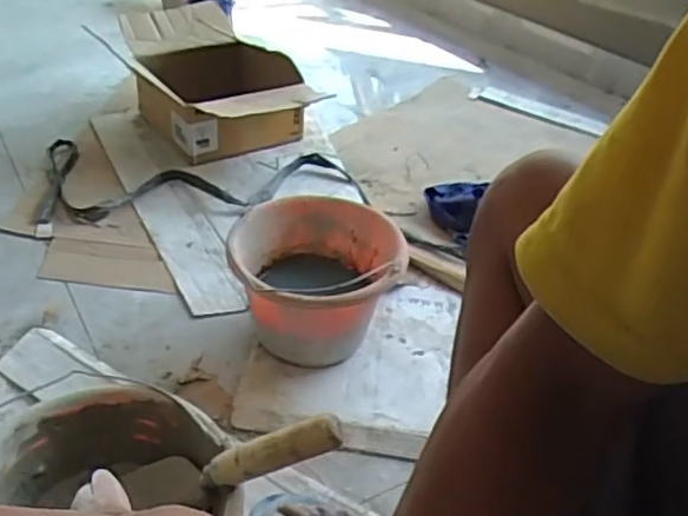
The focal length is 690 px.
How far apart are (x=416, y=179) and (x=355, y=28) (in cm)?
109.9

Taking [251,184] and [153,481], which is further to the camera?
[251,184]

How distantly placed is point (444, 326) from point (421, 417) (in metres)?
0.198

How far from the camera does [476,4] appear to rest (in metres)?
2.350

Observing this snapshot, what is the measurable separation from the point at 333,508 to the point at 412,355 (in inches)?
11.44

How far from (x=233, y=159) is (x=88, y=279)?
46.0 cm

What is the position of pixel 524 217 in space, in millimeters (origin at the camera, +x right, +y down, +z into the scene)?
(158, -36, 611)

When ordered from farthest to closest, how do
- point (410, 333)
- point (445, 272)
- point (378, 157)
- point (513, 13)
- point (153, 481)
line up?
point (513, 13) > point (378, 157) > point (445, 272) > point (410, 333) > point (153, 481)

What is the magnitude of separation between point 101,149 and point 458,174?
75.5 cm

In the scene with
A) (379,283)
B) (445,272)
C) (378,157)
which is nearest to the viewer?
(379,283)

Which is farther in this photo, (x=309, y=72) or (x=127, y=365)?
(x=309, y=72)

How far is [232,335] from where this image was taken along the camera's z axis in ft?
3.271

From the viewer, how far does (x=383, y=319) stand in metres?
1.046

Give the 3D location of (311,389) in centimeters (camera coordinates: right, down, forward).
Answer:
(-4.3, 17.4, 90.9)

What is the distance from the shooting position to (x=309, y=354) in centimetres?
92.3

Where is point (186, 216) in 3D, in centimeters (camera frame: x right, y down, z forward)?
(-28.6, -7.6, 123.2)

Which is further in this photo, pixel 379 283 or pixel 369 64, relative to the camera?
pixel 369 64

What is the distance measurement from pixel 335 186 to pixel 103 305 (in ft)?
1.724

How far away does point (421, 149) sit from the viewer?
61.02 inches

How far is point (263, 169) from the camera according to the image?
1413 millimetres

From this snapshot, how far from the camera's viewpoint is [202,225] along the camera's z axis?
3.966 feet

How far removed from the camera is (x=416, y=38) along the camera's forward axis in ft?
7.459

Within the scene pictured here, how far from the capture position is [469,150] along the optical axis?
1.534 meters
